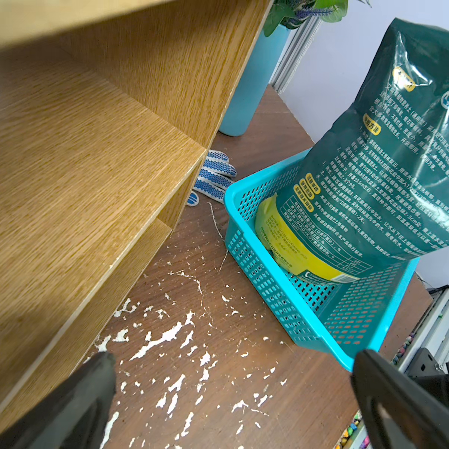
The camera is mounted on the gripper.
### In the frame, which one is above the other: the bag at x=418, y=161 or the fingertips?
the bag at x=418, y=161

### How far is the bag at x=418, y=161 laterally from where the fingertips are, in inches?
right: 8.2

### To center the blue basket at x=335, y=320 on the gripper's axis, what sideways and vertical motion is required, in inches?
right: 6.5 and down: 8.6

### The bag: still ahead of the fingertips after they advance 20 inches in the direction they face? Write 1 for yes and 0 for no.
0

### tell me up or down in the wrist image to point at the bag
up

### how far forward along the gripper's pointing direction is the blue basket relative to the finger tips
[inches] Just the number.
8.8

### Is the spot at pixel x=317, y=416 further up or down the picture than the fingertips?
down

